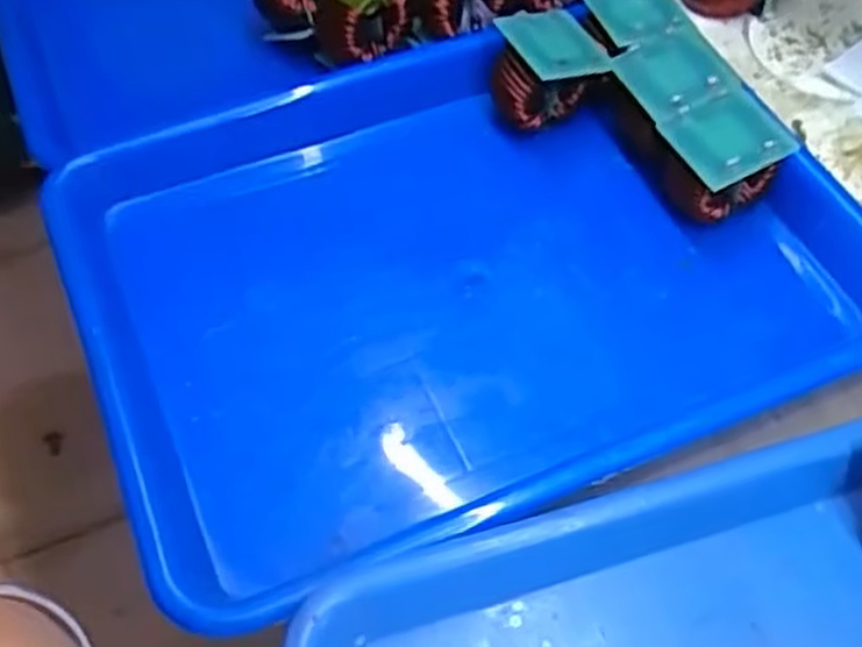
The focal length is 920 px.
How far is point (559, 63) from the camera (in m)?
0.429
